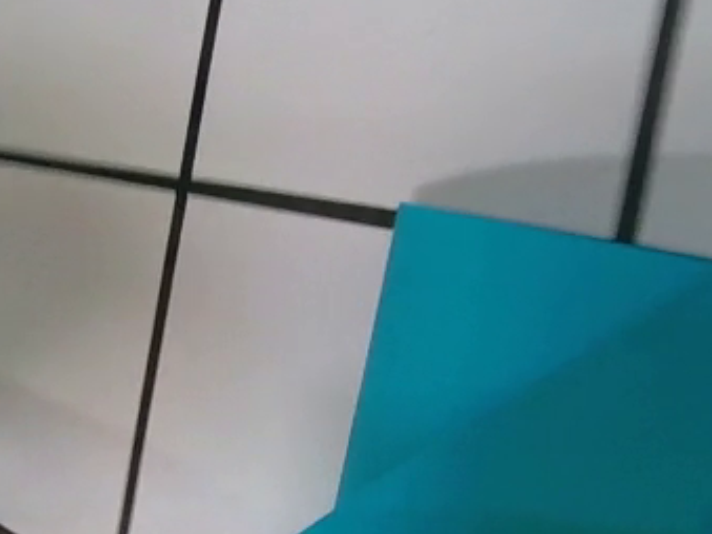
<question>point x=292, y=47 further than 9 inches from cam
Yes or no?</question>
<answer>no</answer>
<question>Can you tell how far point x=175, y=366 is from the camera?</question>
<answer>I'd say 0.187 meters.</answer>
